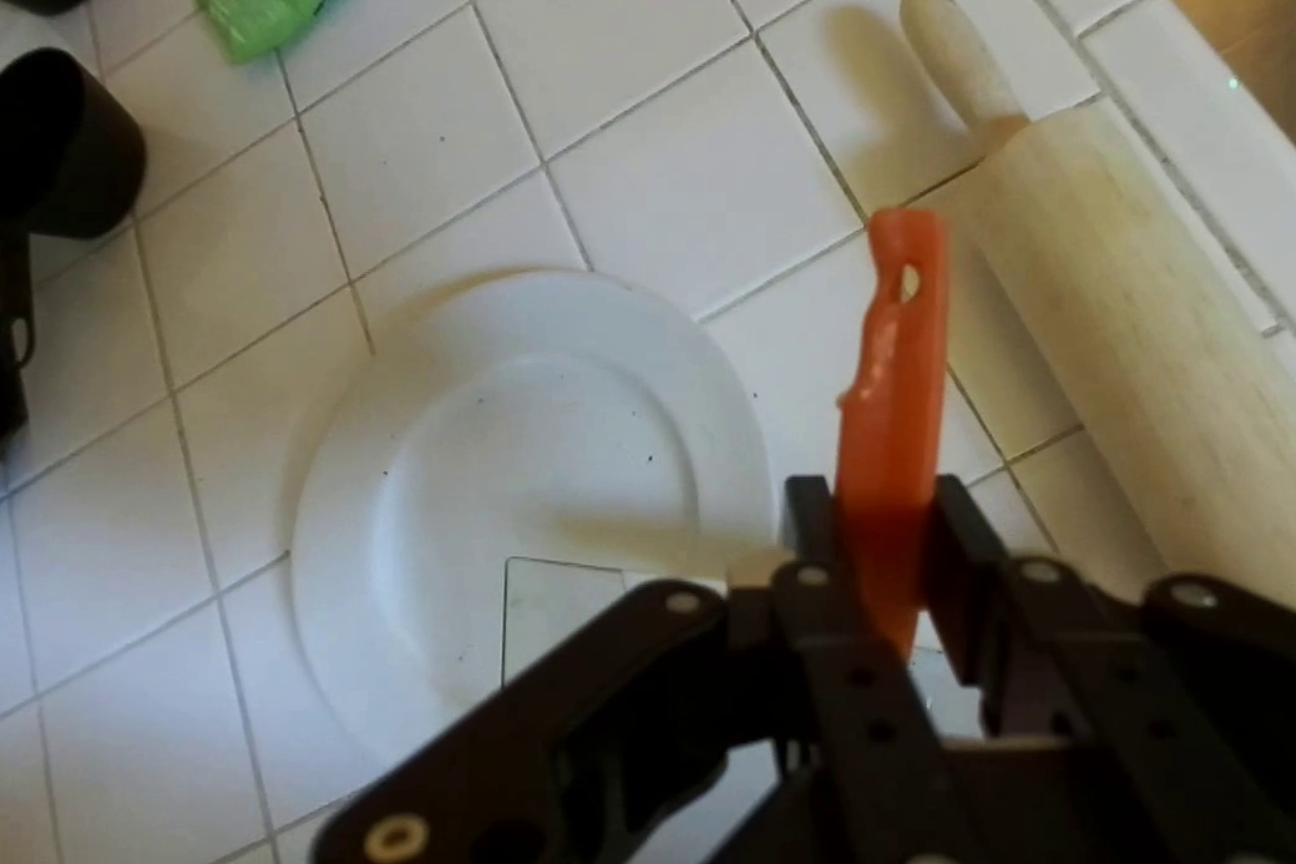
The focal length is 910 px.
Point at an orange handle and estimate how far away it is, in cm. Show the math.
Location: (897, 328)
Edges: (840, 427), (939, 436)
Size in pixels = √((939 - 840)² + (436 - 427)²) = 99 px
Real size ≈ 1.7 cm
Depth = focal length × real size / size in pixels = 910 × 1.7 / 99 = 15.6 cm
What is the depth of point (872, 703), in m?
0.093
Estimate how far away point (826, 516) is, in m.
0.150
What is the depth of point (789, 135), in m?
0.390
